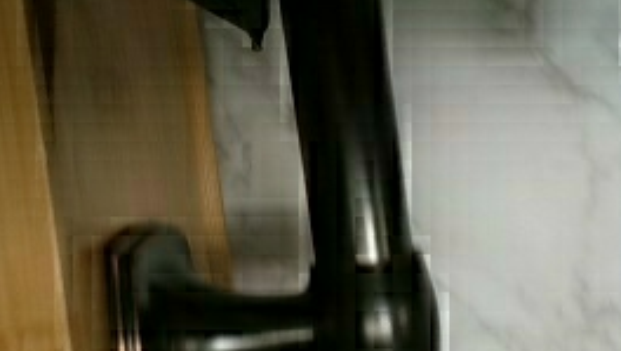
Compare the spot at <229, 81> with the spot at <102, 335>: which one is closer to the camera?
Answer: The spot at <102, 335>.
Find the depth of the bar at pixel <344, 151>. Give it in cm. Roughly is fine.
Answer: 15 cm.
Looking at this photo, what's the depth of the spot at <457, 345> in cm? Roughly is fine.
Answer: 24 cm.
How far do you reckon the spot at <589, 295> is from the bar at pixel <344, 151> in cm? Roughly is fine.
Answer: 13 cm.
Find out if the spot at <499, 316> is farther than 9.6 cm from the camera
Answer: Yes.
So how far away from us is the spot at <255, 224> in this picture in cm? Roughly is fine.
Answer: 24 cm.
